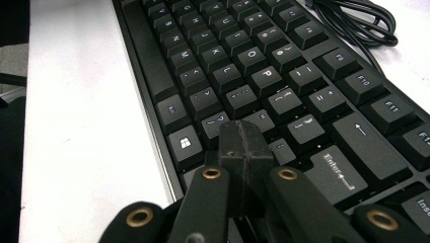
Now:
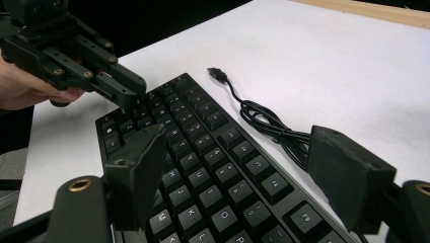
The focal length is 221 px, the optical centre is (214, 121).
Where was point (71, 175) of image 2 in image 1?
[82, 28]
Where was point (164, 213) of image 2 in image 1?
[187, 51]
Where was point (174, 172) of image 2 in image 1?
[198, 19]
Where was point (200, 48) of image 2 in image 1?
out of view
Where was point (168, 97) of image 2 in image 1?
out of view
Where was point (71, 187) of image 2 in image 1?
on the gripper
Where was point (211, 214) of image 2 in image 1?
[237, 54]
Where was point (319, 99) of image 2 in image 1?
out of view
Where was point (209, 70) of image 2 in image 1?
out of view
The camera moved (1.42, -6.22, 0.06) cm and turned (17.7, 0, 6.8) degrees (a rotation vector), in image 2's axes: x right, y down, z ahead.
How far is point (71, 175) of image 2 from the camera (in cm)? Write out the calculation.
In image 1: (82, 28)
Lens distortion: small
Without the rotation = (82, 28) rotated by (-17.7, 0, -6.8) degrees = (85, 116)
Disparity in y = 116 - 175 = -59 px
Pixels from centre = 116 - 121 = -5 px
Depth = (focal length * move down - pixels from centre * move ahead) / disparity = (221 * (-6.22) - (-5) * 0.06) / (-59) = (-1374.62 - (-0.3)) / (-59) = -1374.32 / (-59) = 23.3 cm
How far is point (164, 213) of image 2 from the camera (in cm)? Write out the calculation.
In image 1: (187, 51)
Lens distortion: small
Without the rotation = (187, 51) rotated by (-17.7, 0, -6.8) degrees = (184, 125)
Disparity in y = 125 - 213 = -88 px
Pixels from centre = 125 - 121 = 4 px
Depth = (focal length * move down - pixels from centre * move ahead) / disparity = (221 * (-6.22) - 4 * 0.06) / (-88) = (-1374.62 - 0.24) / (-88) = -1374.86 / (-88) = 15.6 cm
